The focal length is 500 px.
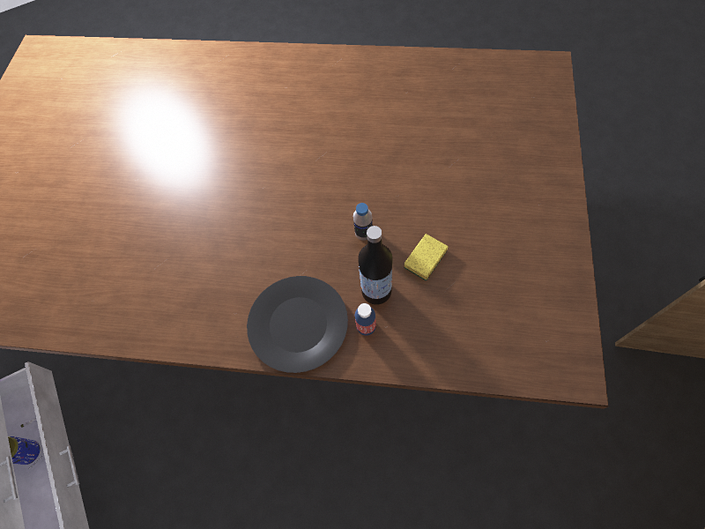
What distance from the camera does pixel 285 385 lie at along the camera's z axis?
1.87 metres

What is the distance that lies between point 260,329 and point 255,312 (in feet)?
0.15

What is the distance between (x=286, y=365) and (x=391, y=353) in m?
0.25

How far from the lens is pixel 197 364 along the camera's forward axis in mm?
1206

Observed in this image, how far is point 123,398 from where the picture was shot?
6.176ft

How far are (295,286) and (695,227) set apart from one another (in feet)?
5.78

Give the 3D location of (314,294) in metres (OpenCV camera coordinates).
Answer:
(-0.097, 0.075, 1.259)

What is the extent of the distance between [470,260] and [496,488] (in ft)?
2.88

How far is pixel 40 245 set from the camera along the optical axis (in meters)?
1.38

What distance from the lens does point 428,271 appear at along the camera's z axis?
1.25m

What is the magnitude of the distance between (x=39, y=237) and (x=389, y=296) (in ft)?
3.26

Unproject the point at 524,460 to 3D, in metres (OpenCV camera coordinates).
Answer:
(0.592, 0.673, 1.706)

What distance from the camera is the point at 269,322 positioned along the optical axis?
1238 millimetres

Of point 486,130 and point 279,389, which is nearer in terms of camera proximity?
point 486,130

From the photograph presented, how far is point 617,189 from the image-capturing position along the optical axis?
214.9cm

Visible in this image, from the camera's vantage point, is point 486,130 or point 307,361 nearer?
point 307,361

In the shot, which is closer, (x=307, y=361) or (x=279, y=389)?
(x=307, y=361)

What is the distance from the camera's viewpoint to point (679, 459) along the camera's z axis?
1.68 metres

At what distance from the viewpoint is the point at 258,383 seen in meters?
1.88

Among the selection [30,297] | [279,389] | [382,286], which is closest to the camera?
[382,286]

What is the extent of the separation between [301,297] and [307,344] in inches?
4.88

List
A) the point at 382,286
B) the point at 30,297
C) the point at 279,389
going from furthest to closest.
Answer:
the point at 279,389
the point at 30,297
the point at 382,286

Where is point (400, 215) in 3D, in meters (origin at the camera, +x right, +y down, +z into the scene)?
(0.131, -0.133, 1.354)
